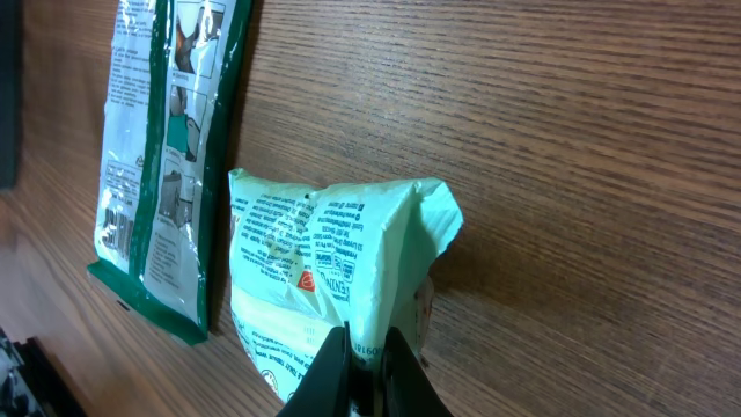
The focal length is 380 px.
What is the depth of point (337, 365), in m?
0.072
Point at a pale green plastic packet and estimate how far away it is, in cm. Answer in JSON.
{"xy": [336, 248], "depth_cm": 9.9}
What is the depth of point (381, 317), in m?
0.084
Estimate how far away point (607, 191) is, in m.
0.119
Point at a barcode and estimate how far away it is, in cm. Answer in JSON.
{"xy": [119, 225], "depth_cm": 27.5}
